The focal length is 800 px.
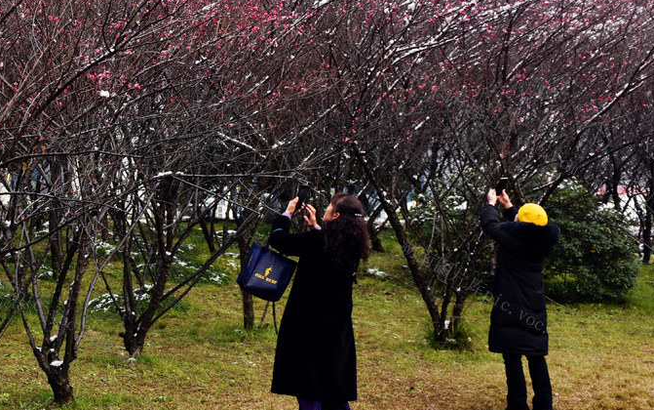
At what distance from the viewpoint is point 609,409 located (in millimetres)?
6615

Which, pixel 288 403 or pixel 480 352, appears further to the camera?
pixel 480 352

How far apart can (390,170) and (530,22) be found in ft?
10.8

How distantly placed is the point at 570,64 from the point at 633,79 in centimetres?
184

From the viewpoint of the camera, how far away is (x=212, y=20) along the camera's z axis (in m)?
7.06

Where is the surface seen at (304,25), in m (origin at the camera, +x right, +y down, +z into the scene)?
(-0.26, -2.05, 9.12)

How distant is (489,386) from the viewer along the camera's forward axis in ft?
24.2

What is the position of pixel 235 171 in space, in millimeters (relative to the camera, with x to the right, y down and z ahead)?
(-1015, -373, 8851)

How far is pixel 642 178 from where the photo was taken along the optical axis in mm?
17325

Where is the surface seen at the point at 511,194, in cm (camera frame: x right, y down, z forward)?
(233, -13, 1034)

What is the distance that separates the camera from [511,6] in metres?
9.79

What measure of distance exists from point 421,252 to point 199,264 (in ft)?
14.0

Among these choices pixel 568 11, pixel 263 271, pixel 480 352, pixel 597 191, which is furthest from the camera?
pixel 597 191

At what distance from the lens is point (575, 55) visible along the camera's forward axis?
11744 mm

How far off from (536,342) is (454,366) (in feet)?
8.85

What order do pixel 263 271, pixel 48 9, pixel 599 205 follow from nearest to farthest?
1. pixel 263 271
2. pixel 48 9
3. pixel 599 205

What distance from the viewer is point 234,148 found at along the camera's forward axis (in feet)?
25.8

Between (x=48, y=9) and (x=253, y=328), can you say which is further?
(x=253, y=328)

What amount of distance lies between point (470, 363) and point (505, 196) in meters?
3.04

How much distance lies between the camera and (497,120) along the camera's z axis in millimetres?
9614

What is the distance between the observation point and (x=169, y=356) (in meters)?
8.34

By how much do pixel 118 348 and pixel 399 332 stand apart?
373cm
